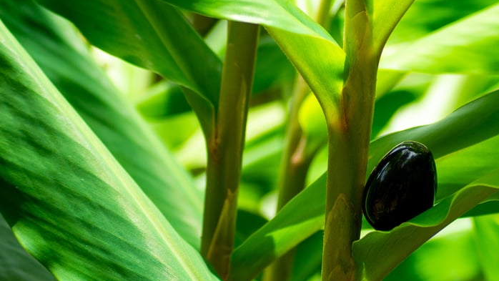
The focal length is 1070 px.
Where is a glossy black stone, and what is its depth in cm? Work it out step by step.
Pixel: (400, 186)
Endpoints: (373, 227), (426, 147)
Apparent span = sqrt((426 - 373)^2 + (227 - 147)^2) = 96 px
Actual span ≈ 3.5 cm
Depth = focal length * actual span / apparent span = 1070 * 3.5 / 96 = 39.0 cm
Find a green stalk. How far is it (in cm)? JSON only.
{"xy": [296, 166], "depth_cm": 52.8}
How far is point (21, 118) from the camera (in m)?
0.383
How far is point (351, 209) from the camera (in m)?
0.393
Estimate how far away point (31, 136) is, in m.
0.382
